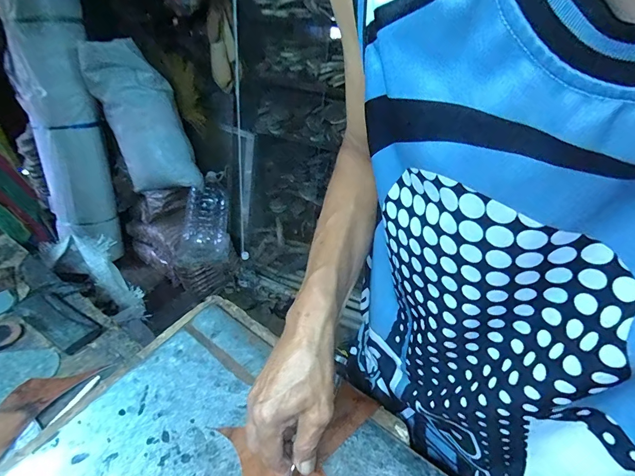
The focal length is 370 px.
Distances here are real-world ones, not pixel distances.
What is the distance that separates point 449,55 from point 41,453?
20.04 inches

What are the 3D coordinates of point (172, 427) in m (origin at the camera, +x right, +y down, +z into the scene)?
(-0.156, 0.204, 0.393)

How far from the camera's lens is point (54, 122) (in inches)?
63.58

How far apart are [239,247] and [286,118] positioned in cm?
68.9

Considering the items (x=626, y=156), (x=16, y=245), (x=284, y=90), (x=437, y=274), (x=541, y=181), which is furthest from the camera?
(x=284, y=90)

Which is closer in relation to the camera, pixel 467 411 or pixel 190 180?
pixel 467 411

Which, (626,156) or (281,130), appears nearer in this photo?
(626,156)

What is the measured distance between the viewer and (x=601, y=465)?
0.236m

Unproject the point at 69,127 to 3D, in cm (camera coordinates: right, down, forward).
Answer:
(-114.2, -50.8, 166.5)

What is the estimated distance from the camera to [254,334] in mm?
482

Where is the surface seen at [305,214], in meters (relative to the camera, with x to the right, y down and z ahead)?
(-0.063, -0.120, 1.851)

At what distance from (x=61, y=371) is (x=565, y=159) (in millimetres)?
584

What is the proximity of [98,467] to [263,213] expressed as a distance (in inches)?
64.48

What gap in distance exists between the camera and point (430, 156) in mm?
206

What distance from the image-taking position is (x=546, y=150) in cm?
16.2

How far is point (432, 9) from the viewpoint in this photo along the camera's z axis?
0.564 feet

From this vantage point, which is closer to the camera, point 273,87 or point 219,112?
point 273,87

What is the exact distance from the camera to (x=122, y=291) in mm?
922

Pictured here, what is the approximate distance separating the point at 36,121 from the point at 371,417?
6.146ft

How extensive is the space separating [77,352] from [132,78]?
150.0 cm

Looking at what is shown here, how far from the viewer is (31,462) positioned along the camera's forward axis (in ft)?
1.216

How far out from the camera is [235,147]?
1.785m

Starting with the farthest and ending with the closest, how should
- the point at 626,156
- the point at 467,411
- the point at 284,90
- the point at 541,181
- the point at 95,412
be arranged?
the point at 284,90 > the point at 95,412 > the point at 467,411 > the point at 541,181 > the point at 626,156
